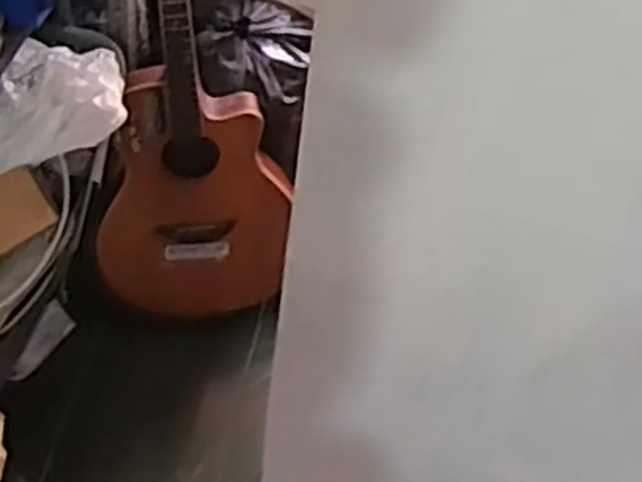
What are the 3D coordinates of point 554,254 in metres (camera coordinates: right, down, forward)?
(0.117, 0.004, 0.530)

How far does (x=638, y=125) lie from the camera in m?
0.452

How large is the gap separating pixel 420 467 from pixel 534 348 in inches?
6.42

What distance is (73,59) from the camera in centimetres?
155.2

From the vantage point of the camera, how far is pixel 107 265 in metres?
1.704

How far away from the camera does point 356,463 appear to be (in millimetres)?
736

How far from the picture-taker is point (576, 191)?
1.624ft

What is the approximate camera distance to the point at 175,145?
1.677 metres

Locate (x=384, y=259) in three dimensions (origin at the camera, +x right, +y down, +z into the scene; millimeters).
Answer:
(33, 9, 567)

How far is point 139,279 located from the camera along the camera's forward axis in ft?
5.724

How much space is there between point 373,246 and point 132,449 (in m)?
1.289

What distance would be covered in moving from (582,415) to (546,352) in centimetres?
5.8

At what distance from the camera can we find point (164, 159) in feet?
5.530

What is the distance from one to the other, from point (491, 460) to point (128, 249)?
3.739ft

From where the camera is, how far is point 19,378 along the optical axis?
1.759 meters

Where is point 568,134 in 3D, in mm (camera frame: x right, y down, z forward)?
(111, -52, 469)

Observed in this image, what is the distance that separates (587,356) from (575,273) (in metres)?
0.067
